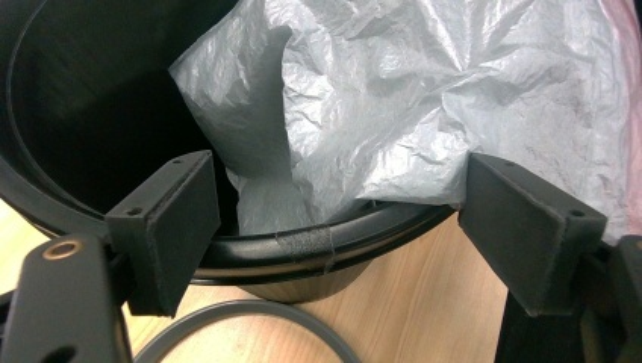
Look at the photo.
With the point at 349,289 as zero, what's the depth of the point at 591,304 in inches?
Approx. -11.2 inches

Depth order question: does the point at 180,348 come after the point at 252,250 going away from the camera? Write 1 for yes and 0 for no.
1

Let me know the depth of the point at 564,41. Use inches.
Approx. 4.3 inches

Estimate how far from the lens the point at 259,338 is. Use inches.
Approx. 12.7 inches

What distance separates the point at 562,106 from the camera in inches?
Approx. 4.2 inches

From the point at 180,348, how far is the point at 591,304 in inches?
Approx. 13.7 inches

